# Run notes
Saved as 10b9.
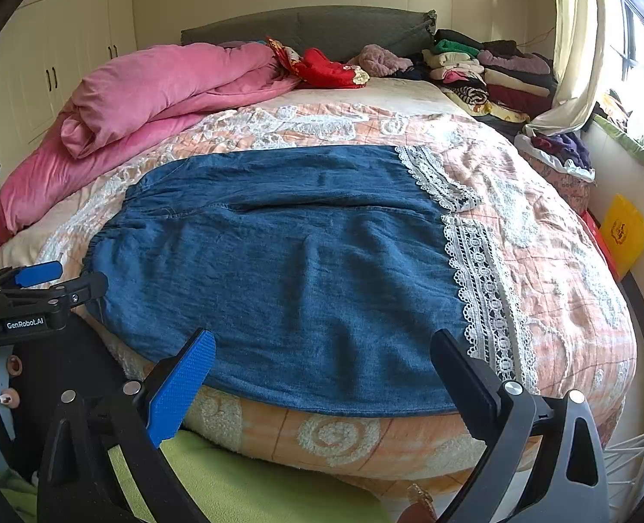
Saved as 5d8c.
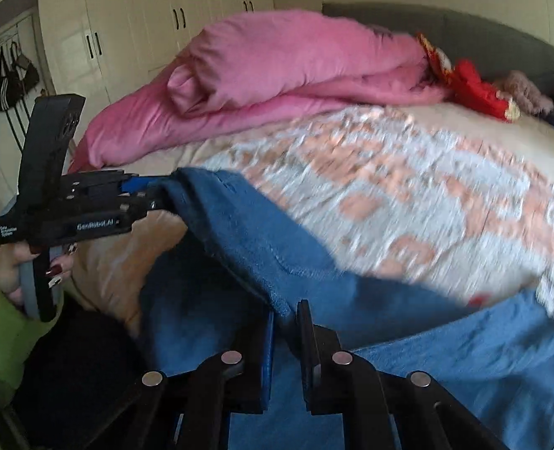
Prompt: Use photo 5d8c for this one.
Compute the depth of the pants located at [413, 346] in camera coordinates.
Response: The pants located at [413, 346] appears at a camera distance of 0.13m.

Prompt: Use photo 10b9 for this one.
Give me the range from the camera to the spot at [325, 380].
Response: The z-distance from the camera to the spot at [325, 380] is 0.18m.

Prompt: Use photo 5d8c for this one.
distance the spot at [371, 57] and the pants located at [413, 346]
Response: The distance from the spot at [371, 57] to the pants located at [413, 346] is 0.71m.

